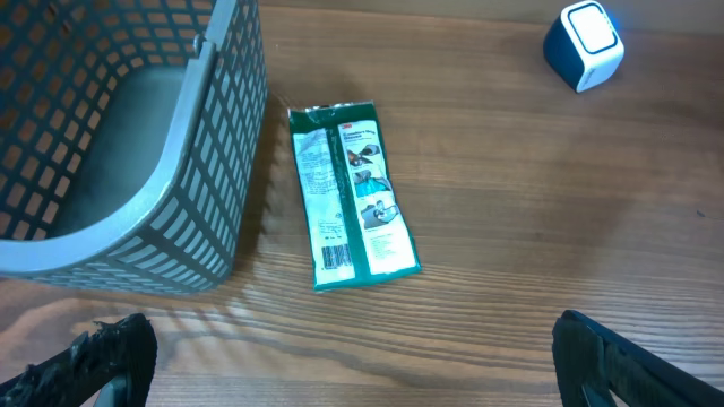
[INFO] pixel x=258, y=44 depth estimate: 43.9 cm.
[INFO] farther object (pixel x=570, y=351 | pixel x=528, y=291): Pixel x=528, y=291.
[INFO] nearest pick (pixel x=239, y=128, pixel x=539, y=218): Pixel x=239, y=128.
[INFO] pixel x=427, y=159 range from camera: 56.0 cm.
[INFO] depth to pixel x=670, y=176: 56.1 cm.
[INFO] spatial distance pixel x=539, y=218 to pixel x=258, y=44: 44.0 cm.
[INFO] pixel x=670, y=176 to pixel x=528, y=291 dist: 31.4 cm.
